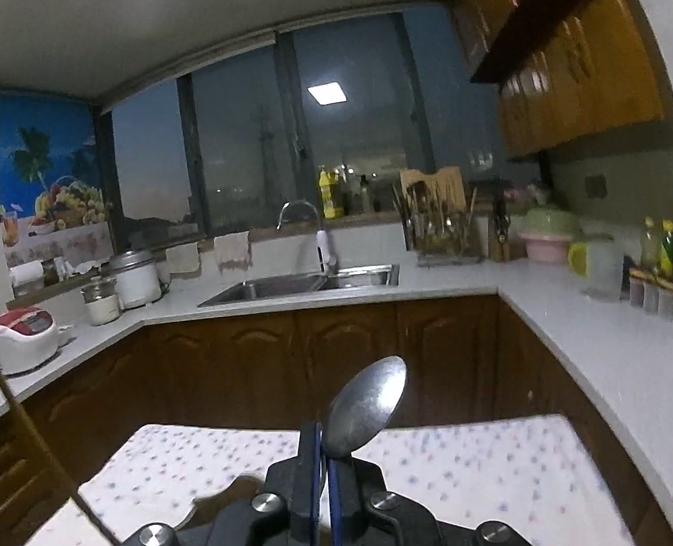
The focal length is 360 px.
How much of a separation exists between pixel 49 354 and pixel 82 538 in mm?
971

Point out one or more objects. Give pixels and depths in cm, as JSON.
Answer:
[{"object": "metal spoon", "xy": [370, 404], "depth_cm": 9.9}]

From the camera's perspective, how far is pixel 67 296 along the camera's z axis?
1.513m

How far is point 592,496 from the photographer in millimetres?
291

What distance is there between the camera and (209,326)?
4.459 feet

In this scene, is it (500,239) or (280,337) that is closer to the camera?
(280,337)

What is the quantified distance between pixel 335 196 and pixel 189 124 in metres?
1.087

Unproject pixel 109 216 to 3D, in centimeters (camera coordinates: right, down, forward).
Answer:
(-151.7, -44.9, 209.5)

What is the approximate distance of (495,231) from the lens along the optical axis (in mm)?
1465

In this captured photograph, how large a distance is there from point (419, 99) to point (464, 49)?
1.269 ft

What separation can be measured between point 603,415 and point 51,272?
7.139 ft

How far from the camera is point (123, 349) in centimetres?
128.2

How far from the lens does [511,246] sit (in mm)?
1500

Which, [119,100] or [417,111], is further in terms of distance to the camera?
[119,100]

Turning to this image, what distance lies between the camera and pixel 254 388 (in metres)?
1.380

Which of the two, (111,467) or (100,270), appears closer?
(111,467)

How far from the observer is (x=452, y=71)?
1.685 m

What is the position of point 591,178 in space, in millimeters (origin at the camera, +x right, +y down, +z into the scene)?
(1089, -463, 1250)
